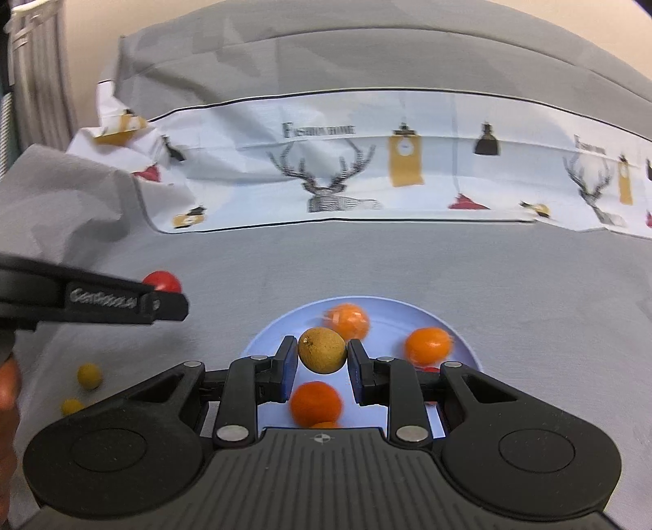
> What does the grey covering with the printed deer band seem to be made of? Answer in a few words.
Fabric or soft plastic sheeting
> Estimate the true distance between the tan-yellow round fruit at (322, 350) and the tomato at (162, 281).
11.9 cm
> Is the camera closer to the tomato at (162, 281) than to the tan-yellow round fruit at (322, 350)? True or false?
false
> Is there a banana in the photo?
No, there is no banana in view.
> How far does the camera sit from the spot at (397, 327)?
27.8 cm
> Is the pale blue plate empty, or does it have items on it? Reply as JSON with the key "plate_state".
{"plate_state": "has items on it"}
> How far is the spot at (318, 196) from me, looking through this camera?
51.7 cm
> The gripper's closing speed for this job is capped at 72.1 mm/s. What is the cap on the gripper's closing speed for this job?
The closing speed is capped at 72.1 mm/s.
